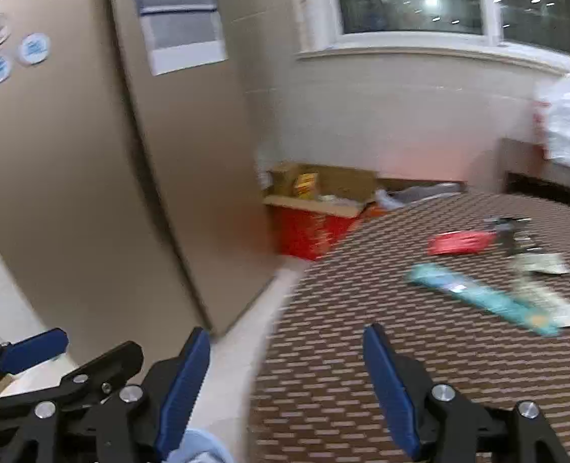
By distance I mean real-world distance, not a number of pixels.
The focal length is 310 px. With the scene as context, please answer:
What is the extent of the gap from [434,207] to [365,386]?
0.923ft

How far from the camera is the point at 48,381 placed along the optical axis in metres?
0.953

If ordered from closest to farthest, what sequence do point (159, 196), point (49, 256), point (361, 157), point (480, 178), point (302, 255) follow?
point (49, 256) < point (159, 196) < point (480, 178) < point (361, 157) < point (302, 255)

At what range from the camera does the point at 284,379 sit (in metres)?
0.207

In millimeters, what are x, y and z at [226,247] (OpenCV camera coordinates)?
(-205, 56, 1083)

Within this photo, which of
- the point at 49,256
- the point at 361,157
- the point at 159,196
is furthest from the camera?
the point at 361,157

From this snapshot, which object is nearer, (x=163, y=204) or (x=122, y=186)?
(x=122, y=186)

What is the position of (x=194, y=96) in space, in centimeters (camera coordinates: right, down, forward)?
(-26.3, -40.1, 83.0)

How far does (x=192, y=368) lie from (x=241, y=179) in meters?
1.031

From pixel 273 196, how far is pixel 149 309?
0.755 m

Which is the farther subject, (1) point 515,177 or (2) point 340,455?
(1) point 515,177

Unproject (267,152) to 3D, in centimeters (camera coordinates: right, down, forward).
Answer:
(-8.9, -40.8, 157.8)

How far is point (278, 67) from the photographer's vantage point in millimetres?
1285

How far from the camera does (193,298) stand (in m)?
0.994

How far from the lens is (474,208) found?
0.368m

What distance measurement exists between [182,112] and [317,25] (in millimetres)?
747

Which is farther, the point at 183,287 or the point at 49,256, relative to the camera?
the point at 183,287

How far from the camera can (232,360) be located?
1.028 m

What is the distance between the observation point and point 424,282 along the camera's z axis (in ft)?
0.849

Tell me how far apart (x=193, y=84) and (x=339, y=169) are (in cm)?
77.5

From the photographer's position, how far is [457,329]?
0.697 feet

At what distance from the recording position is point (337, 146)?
134.6cm

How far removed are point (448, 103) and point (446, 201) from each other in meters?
0.828
